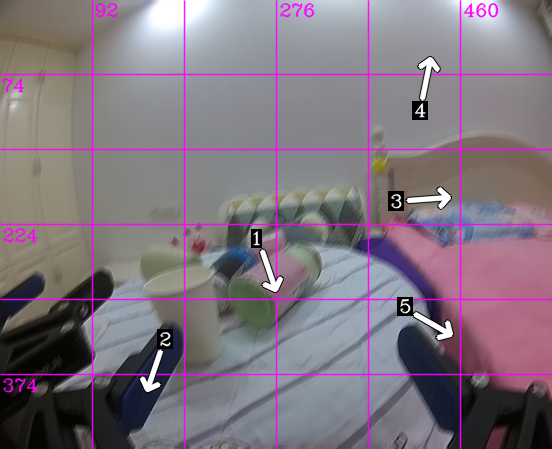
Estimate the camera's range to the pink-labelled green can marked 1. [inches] I'd say 10.7 inches.
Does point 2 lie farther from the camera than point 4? No
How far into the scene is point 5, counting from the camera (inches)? Looks like 19.0 inches.
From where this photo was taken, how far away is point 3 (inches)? Roughly 47.8 inches from the viewpoint.
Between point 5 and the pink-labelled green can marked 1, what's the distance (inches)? Around 20.2 inches.
